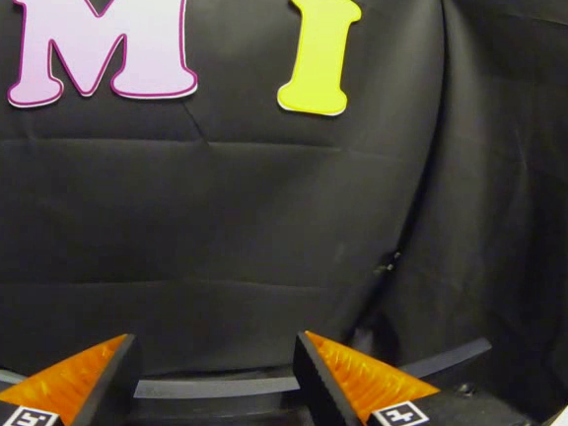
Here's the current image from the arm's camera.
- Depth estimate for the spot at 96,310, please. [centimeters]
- The spot at 96,310 sits 64.3 cm from the camera.
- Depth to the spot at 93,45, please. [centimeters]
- The spot at 93,45 appears at a camera distance of 41.9 cm.
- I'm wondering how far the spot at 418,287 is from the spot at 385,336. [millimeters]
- The Euclidean distance from the spot at 385,336 to the spot at 418,287 measures 218 mm.
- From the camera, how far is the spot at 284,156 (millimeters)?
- Relative to the camera, the spot at 284,156 sits at a depth of 633 mm.
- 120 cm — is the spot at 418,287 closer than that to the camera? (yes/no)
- Yes.
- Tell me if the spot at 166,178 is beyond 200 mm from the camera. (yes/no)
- Yes.
